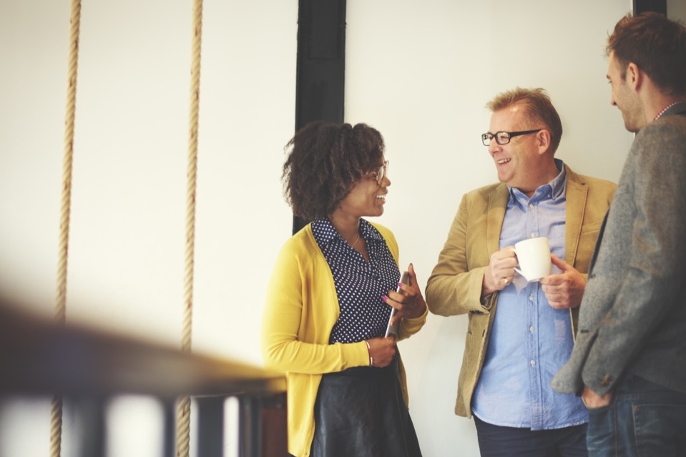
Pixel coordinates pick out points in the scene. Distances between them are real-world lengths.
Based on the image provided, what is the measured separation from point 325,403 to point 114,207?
1259 mm

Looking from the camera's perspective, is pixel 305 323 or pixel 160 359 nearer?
pixel 160 359

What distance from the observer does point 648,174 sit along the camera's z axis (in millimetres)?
1291

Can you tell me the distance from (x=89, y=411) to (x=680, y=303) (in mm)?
1249

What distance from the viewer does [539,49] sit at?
245cm

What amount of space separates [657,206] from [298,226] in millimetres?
1350

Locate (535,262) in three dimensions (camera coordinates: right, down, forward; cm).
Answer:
(49, 9, 158)

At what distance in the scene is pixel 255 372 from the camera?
705 millimetres

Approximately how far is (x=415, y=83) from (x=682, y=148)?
126 cm

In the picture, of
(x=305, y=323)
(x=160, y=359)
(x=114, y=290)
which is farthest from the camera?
(x=114, y=290)

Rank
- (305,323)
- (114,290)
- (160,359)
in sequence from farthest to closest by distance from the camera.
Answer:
(114,290) > (305,323) > (160,359)

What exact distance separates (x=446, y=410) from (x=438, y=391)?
0.07m

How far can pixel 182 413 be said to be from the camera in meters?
0.79

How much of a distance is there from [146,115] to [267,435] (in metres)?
1.45

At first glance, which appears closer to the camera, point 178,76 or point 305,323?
point 305,323

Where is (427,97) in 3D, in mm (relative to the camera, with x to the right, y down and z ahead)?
(328, -510, 2411)

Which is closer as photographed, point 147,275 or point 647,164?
point 647,164

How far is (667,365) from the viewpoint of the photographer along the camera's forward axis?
1.28 m

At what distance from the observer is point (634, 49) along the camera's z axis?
1481mm

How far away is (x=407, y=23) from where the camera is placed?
244 cm

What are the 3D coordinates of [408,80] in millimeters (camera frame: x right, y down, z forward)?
(254, -578, 2416)

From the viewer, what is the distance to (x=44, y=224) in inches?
93.0

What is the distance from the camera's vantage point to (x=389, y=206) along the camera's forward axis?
7.78ft
